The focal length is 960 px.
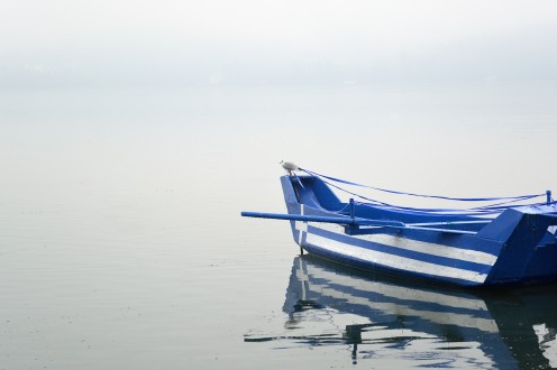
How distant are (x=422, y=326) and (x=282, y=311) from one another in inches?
76.3

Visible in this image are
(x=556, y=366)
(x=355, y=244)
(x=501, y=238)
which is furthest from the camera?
(x=355, y=244)

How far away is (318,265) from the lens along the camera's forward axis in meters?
15.3

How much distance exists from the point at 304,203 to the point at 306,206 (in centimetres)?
62

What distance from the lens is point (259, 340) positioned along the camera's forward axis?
11.1m

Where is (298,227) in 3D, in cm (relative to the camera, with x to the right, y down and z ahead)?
(32, 69, 1587)

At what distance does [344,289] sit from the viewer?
1367cm

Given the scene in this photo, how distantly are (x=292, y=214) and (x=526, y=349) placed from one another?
525 cm

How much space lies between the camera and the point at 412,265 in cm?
1357

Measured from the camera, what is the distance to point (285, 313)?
40.6ft

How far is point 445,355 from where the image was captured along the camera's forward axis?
33.8ft

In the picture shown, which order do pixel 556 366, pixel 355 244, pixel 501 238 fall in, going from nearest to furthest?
1. pixel 556 366
2. pixel 501 238
3. pixel 355 244

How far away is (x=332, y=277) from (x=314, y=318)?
2.43 meters

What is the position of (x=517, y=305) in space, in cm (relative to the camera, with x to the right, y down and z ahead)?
(308, 156, 1241)

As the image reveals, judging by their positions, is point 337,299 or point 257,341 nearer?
point 257,341

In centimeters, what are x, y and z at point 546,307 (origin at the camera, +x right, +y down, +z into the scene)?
(344, 158, 1232)

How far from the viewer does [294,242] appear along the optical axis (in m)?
16.8

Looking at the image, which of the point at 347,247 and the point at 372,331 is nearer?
the point at 372,331

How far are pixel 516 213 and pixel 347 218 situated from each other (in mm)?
2805

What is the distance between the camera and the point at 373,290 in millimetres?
13439

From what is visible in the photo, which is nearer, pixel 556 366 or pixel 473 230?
pixel 556 366

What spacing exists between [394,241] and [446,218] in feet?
3.55

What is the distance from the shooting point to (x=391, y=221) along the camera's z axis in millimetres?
14095
